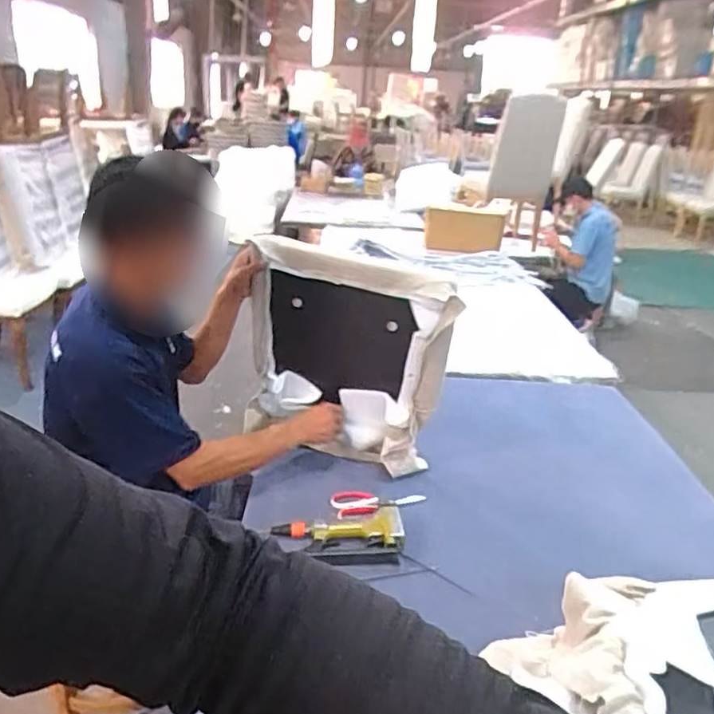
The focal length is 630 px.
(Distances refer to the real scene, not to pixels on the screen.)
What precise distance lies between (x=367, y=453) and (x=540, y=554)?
429mm

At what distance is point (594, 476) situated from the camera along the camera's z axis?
56.37 inches

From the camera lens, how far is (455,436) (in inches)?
59.33

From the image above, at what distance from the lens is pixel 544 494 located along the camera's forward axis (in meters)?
1.369

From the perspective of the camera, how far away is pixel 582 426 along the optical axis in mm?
1649

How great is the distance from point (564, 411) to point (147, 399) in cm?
111.9

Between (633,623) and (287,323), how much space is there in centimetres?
88.5

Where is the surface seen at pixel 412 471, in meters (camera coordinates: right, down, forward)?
(0.124, 0.256, 1.403)

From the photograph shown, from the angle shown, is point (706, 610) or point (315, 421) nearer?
point (706, 610)

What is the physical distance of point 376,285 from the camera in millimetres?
1269

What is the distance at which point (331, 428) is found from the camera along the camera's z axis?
134.9 centimetres

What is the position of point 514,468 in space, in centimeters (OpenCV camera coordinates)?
(36.1, 25.7, 145.3)

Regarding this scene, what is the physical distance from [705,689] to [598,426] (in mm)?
969

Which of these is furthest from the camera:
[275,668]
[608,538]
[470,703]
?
[608,538]

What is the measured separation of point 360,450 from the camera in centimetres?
145.3

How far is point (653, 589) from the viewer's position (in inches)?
35.01

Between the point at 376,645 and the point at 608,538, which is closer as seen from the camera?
the point at 376,645

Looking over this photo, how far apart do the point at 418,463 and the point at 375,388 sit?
0.662 ft

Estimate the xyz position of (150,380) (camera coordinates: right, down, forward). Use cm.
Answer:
(-37.6, 4.4, 113.6)

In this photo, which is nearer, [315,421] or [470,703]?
[470,703]

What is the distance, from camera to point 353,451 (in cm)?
146.0

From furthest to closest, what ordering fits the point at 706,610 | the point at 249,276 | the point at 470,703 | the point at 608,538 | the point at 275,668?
the point at 249,276, the point at 608,538, the point at 706,610, the point at 275,668, the point at 470,703

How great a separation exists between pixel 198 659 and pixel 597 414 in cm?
157.9
